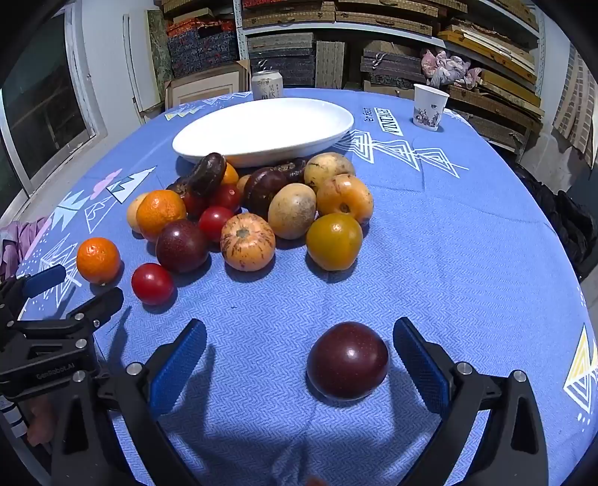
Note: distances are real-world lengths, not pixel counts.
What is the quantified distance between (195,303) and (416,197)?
0.718 feet

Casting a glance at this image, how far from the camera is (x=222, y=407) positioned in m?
0.102

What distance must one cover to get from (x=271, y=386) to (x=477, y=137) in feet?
1.895

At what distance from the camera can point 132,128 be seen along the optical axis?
102.6 centimetres

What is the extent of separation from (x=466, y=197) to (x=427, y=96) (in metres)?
0.233

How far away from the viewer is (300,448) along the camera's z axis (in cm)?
8.7

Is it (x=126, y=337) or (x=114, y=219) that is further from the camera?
(x=114, y=219)

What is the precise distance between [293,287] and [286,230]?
0.132 ft

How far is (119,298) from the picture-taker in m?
0.126

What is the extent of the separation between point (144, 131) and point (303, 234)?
59.5cm

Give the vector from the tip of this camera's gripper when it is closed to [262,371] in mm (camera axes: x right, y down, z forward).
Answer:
(-23, 29, -13)

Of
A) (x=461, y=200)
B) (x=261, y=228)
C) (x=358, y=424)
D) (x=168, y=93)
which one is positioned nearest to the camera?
(x=358, y=424)

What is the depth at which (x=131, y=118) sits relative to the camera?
986mm

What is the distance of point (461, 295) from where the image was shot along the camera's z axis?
0.136 m

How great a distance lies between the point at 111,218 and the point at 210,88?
4.446 feet

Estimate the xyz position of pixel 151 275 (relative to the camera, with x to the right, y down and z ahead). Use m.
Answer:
(-0.100, 0.014, 0.130)

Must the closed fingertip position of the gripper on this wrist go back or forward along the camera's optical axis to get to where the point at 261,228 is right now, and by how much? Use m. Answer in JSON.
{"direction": "forward", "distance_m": 0.020}

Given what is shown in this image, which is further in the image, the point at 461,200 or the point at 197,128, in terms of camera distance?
the point at 197,128

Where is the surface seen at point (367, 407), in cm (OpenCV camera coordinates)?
(3.6, 8.2, 10.1)

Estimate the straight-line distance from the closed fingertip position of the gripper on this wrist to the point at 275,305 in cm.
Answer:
2.3

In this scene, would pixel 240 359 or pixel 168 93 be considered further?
pixel 168 93

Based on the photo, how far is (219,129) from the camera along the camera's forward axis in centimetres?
33.2

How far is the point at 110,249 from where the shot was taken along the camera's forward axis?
14.7 cm

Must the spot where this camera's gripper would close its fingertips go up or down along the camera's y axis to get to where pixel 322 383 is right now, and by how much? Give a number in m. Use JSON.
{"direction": "down", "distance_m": 0.021}

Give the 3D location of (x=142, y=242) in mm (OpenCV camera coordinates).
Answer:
(-156, -13, 187)

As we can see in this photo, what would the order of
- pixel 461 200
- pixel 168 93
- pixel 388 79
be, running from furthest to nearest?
pixel 168 93, pixel 388 79, pixel 461 200
